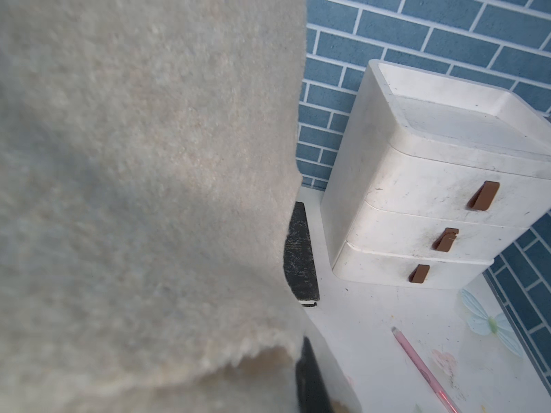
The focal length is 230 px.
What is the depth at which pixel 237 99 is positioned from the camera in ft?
0.345

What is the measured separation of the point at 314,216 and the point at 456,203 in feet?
0.906

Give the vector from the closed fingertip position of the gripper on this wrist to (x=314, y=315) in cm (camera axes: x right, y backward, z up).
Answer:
(5.7, -26.1, -10.5)

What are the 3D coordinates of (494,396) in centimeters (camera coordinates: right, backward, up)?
(31.3, -30.5, -25.3)

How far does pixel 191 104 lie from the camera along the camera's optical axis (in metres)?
0.084

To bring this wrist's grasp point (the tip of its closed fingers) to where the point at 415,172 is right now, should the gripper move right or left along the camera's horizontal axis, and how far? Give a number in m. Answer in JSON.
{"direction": "right", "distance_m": 0.163}

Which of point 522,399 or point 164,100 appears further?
point 522,399

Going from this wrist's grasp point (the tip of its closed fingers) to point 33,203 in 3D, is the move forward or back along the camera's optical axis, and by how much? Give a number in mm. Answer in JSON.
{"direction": "back", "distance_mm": 46}

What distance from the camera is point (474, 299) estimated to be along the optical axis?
0.420 metres

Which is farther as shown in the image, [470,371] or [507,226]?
[470,371]

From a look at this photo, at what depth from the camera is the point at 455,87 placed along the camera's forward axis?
373mm

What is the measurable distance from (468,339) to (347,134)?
38.0 cm

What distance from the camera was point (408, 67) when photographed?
369 mm

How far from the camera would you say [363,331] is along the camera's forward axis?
34.8cm

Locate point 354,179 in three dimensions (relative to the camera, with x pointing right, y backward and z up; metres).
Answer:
(0.124, -0.356, 0.038)

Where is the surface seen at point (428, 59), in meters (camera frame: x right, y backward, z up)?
(0.281, -0.417, 0.251)

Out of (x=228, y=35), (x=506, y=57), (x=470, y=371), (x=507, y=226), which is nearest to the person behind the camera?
(x=228, y=35)

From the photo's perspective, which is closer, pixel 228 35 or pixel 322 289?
pixel 228 35

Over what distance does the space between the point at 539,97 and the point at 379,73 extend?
1.118ft

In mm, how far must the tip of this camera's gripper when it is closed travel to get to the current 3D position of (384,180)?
251

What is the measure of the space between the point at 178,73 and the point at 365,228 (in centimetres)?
31.5

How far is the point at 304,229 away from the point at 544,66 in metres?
0.492

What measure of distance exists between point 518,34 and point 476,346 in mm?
484

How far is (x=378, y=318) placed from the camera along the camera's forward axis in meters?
0.367

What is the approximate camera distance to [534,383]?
0.326 meters

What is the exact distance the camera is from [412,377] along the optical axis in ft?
1.019

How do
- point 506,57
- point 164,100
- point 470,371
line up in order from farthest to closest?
1. point 506,57
2. point 470,371
3. point 164,100
